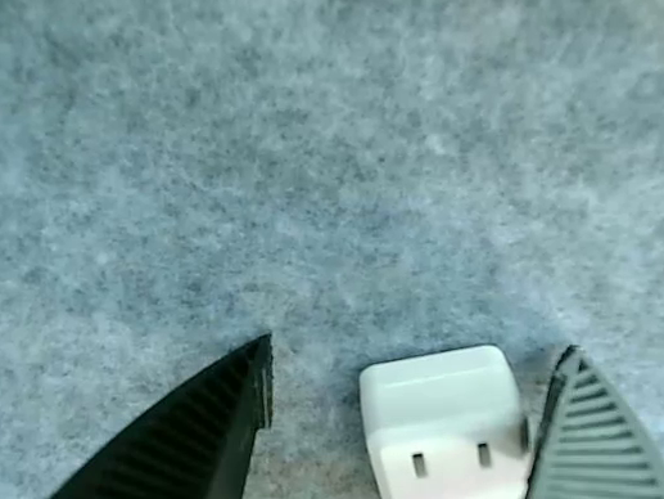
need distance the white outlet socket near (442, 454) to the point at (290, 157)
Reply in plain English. They're about 0.060 m apart.
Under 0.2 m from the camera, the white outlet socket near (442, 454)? yes
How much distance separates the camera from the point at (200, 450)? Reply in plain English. Roughly 0.092 m.
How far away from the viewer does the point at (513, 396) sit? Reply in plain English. 0.108 m, roughly.
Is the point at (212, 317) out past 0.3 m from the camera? no
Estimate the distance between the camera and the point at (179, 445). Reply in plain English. It's 0.092 m away.
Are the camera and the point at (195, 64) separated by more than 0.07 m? yes
